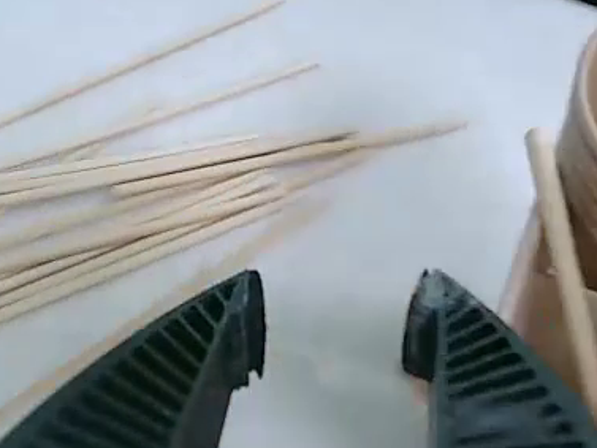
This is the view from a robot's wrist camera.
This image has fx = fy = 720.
Tell me the distance from the viewpoint to the spot at (x=100, y=135). (Unit: centimetres) Answer in a sentence.
It's roughly 35.5cm from the lens.
Tell me the distance from the viewpoint to the spot at (x=258, y=230). (Unit: centimetres) Answer in a sentence.
Its depth is about 34.0cm.
I want to know how far the spot at (x=170, y=3) is from the camera. (Unit: centimetres) Answer in a sentence.
It's about 40.5cm away.
How far is the spot at (x=528, y=54) from me, looking through this camera? (Unit: centimetres) Tell me briefly.
Maybe 39.4cm.
What's the distance from my viewpoint to the spot at (x=160, y=129)? (Unit: centimetres) Tell me briefly.
Looks like 36.3cm.
Give the 3D distance separating the spot at (x=170, y=3) and the spot at (x=531, y=48). (Unit: centimetres) Tell me briefly.
Approximately 20.5cm.
I want to know how far the spot at (x=531, y=48) is from the camera. (Unit: centimetres) Tell me briefly.
About 39.6cm.
does the camera sit more than 14cm from the spot at (x=437, y=198)
Yes or no?
Yes
